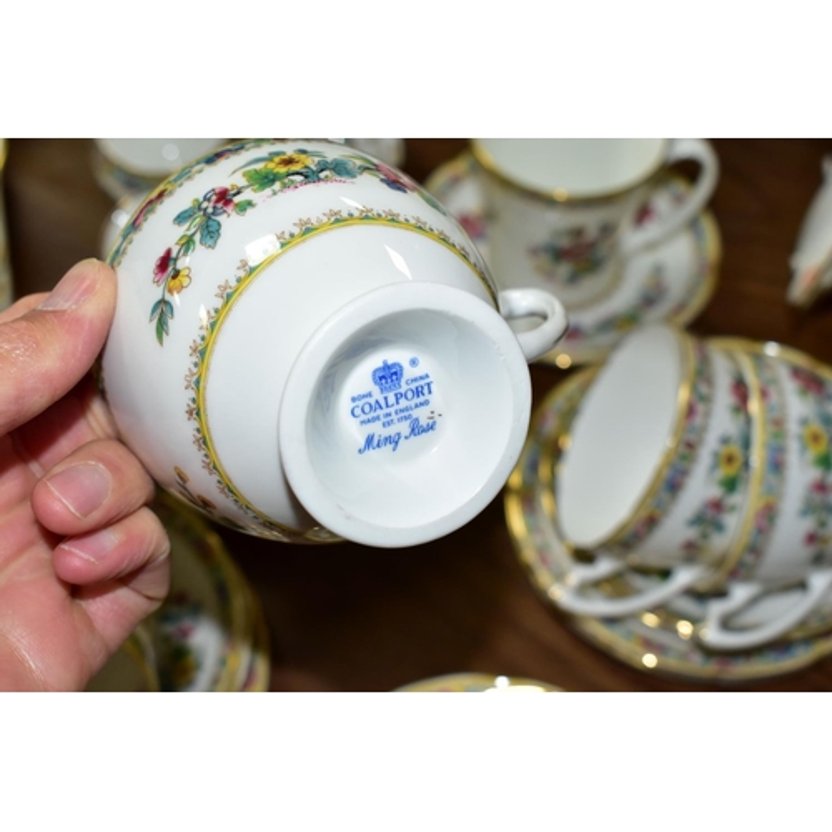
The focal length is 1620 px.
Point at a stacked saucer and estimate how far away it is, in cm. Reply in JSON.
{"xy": [195, 623], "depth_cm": 61.4}
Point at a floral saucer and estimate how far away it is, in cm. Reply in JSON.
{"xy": [643, 275], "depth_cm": 71.3}
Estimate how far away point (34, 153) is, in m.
0.726
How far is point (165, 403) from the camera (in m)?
0.477
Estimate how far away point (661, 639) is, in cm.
62.5
